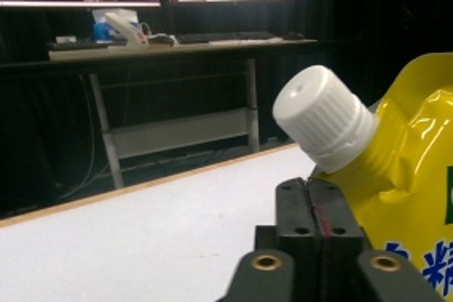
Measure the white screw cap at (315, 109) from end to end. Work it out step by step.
Actual size ≈ 3.6 cm
Opposite edges: (288, 81), (359, 153)
Size in pixels = √((359 - 288)² + (153 - 81)²) = 101 px
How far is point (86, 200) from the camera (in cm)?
43.8
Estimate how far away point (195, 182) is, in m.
0.472
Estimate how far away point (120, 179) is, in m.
1.651
